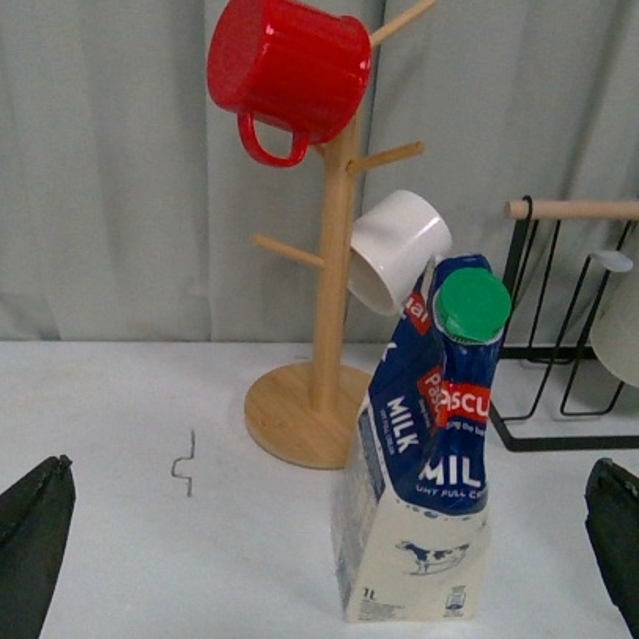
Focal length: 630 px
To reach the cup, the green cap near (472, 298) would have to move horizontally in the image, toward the left.
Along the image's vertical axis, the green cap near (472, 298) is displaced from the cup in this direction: down.
